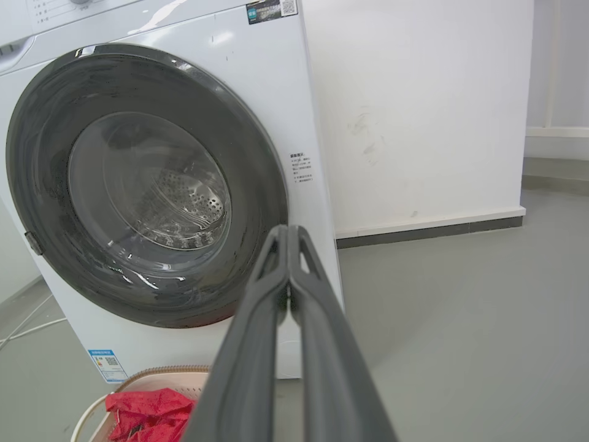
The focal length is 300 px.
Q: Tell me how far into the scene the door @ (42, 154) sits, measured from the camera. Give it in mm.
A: 470 millimetres
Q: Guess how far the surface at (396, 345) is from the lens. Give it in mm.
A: 743 millimetres
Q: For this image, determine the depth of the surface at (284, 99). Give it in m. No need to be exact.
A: 0.43 metres
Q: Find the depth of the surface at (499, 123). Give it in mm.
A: 971 millimetres
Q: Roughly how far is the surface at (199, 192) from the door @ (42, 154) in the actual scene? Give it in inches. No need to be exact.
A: 10 inches
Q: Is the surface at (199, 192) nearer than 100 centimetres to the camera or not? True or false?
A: true
